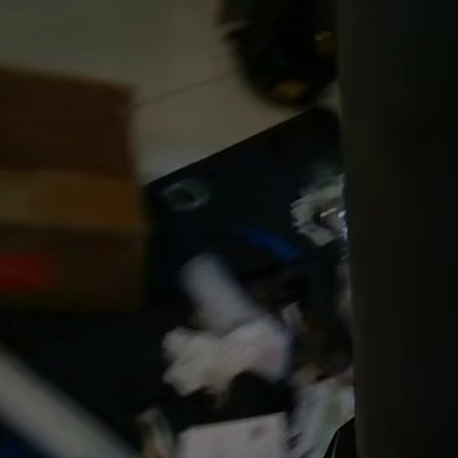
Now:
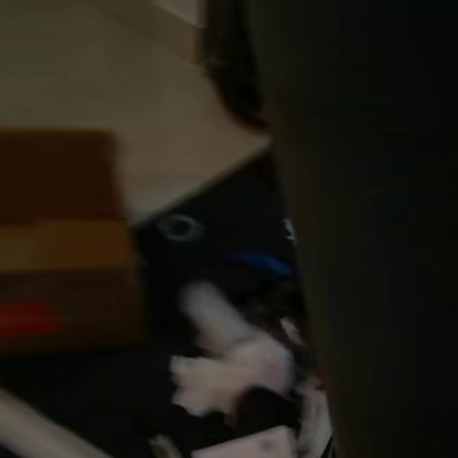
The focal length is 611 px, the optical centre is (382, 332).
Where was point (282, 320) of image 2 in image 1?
[288, 306]
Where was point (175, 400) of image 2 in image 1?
[166, 377]
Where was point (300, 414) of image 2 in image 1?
[295, 404]
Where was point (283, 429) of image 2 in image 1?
[277, 417]
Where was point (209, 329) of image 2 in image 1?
[211, 306]
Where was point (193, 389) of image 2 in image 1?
[187, 366]
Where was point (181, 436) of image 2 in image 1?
[173, 412]
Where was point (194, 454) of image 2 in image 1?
[182, 433]
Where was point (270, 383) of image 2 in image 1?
[267, 369]
